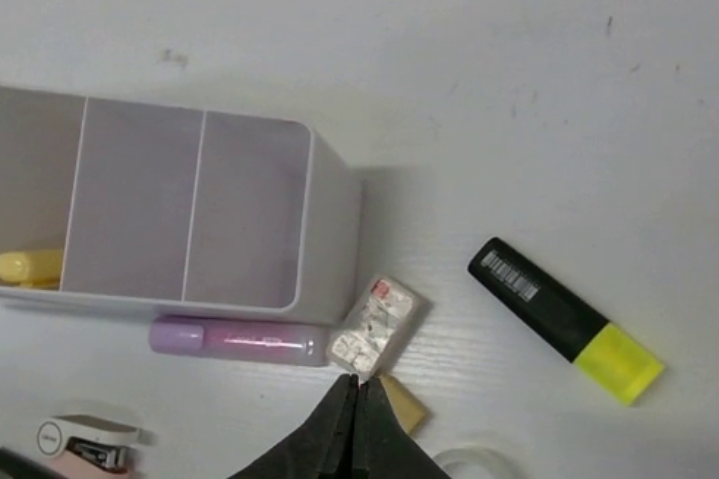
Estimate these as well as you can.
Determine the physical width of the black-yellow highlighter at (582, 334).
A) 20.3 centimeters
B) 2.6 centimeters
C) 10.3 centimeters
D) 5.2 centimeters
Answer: B)
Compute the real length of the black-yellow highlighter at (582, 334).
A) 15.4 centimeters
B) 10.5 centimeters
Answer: B)
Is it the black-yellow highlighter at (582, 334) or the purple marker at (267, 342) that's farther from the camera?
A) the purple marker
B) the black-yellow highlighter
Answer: A)
